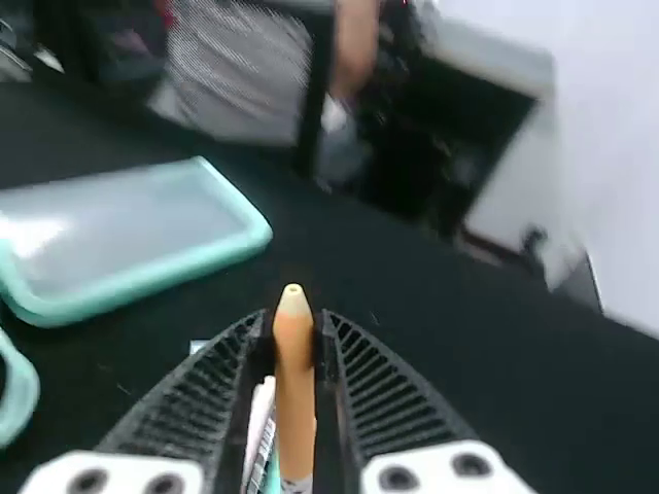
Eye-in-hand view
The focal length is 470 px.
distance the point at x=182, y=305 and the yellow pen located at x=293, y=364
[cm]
22.8 cm
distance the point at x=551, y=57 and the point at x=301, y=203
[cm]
133.9 cm
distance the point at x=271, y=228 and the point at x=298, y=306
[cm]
29.6 cm
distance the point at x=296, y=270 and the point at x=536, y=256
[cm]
136.8 cm
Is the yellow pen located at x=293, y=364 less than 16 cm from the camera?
Yes
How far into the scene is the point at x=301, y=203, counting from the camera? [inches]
18.2 in
